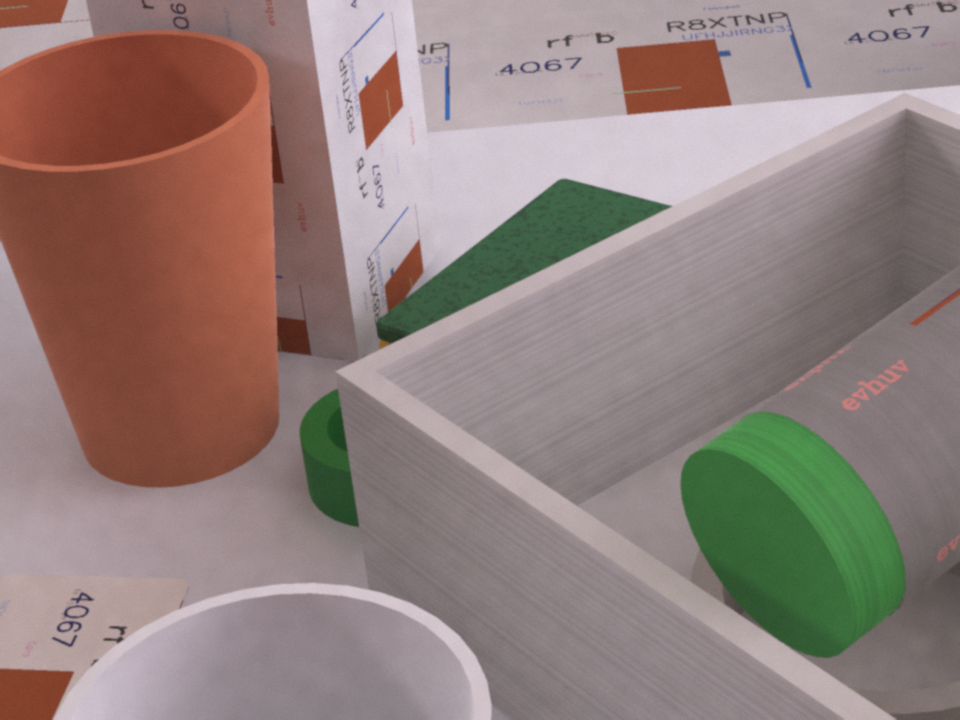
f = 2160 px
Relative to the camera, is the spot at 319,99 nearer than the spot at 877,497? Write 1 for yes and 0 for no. 0
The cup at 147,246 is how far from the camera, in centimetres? 56.5 cm
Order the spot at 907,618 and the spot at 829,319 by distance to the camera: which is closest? The spot at 907,618
